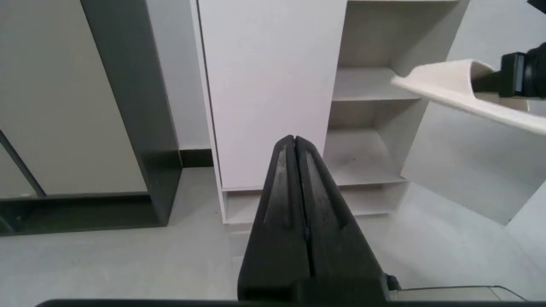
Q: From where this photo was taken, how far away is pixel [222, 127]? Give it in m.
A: approx. 0.561 m
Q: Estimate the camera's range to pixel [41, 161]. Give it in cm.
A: approx. 58.2 cm
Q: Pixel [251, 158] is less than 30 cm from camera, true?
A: no
